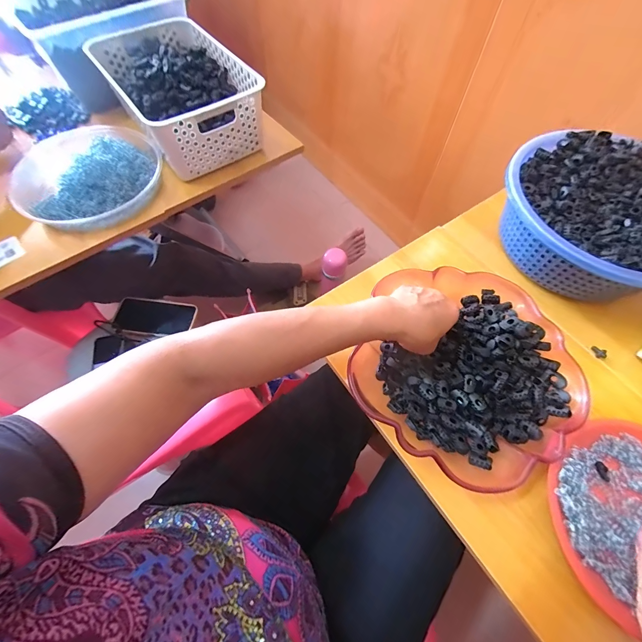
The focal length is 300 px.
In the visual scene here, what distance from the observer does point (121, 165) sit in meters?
0.49

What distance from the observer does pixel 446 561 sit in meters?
0.35

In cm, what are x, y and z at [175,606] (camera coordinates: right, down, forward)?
(-9.4, 18.3, 19.6)

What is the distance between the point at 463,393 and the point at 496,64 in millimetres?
635

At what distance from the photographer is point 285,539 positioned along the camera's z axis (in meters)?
0.36

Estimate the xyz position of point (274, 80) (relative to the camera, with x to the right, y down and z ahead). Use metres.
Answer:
(-0.192, -0.996, 1.251)

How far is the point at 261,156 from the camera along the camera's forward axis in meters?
0.59

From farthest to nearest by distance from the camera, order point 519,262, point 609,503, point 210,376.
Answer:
1. point 519,262
2. point 609,503
3. point 210,376

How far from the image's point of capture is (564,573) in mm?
301

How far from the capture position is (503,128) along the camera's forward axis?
62.9cm

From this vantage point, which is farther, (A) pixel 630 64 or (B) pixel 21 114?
(B) pixel 21 114

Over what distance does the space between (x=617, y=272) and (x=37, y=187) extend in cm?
86.3

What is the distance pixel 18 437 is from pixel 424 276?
0.40 m

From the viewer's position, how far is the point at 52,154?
1.667 feet

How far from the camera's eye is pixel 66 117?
24.09 inches

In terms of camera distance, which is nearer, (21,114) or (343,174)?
(21,114)

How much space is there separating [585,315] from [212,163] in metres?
0.66

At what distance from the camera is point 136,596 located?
18.3 cm

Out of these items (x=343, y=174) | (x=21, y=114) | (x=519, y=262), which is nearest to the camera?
(x=519, y=262)

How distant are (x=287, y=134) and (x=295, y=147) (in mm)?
29

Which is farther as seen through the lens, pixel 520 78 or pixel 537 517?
pixel 520 78

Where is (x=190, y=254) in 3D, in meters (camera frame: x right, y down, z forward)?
(-0.313, -0.160, 0.730)

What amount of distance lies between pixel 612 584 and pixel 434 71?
0.91 meters
